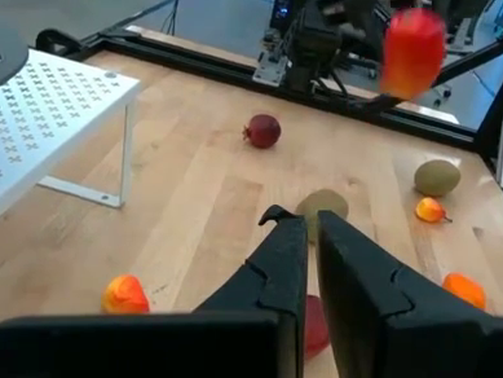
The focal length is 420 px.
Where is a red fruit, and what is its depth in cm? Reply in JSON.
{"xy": [261, 132], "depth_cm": 58.2}
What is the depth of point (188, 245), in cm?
40.3
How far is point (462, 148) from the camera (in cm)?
77.1
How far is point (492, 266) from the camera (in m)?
0.489
